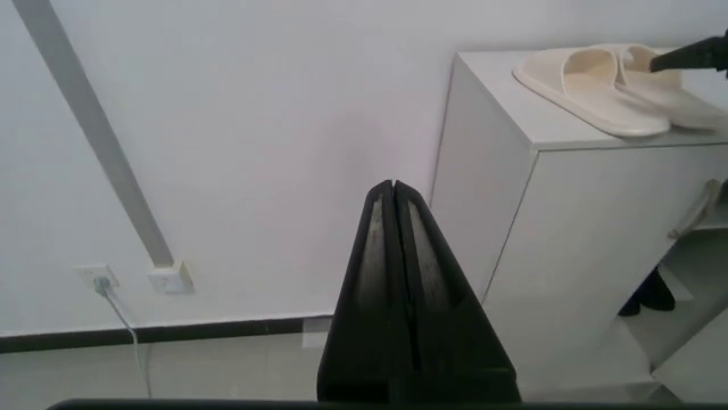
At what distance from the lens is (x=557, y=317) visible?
506 mm

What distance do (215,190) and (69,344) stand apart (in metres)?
0.54

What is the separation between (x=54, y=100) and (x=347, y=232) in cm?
45.2

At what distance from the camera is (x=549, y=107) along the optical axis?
0.35 metres

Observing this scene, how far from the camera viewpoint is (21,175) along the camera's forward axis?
1.720ft

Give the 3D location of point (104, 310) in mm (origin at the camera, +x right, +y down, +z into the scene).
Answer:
(-513, 200, 725)

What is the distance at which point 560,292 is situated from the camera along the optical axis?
0.46 m

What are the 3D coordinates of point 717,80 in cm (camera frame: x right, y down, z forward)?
(43.1, -15.7, 44.8)

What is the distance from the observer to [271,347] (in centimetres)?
81.4

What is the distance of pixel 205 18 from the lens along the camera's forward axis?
430 mm

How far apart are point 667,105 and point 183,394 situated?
2.942 feet

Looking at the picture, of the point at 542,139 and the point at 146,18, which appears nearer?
the point at 542,139

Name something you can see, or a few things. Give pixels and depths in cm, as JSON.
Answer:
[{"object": "inner shelf", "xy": [686, 264], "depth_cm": 60.7}]

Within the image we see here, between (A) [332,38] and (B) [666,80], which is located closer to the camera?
(B) [666,80]

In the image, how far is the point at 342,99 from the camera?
51.2 cm

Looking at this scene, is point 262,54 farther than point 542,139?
Yes

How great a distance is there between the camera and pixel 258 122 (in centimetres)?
51.7

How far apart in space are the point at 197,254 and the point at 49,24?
383 mm
